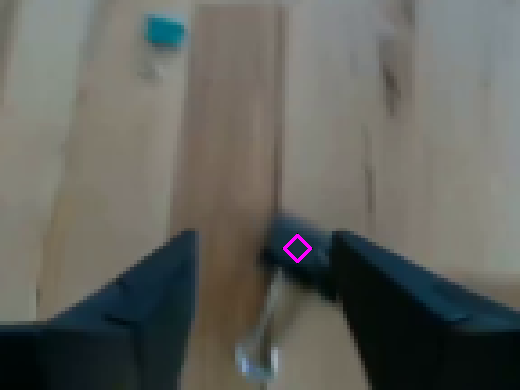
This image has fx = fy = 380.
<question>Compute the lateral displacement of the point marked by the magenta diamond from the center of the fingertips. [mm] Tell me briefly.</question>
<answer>Close to 11 millimetres to the right.</answer>
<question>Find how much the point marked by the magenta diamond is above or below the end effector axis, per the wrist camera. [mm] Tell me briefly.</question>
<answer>Offset is 12 millimetres down.</answer>
